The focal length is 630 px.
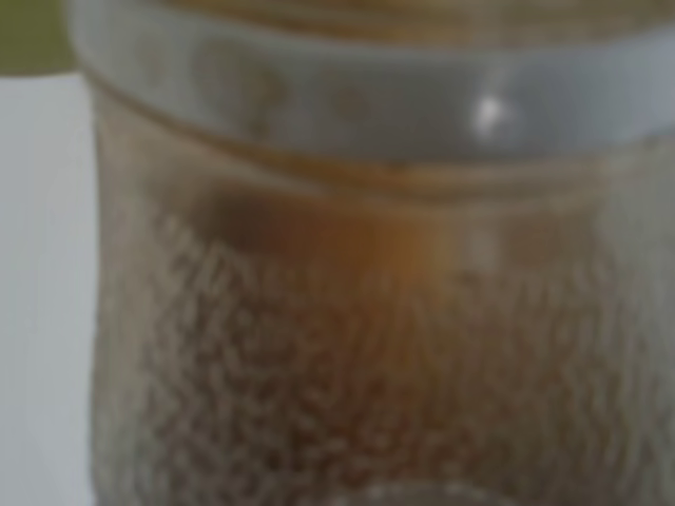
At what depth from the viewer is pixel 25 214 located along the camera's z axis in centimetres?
20.4

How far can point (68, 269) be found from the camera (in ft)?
0.730

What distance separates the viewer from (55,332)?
230mm

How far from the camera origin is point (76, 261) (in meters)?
0.224

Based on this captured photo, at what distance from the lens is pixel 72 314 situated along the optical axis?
0.232 metres

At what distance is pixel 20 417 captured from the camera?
23.3cm

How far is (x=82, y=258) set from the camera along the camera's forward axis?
22.5 cm
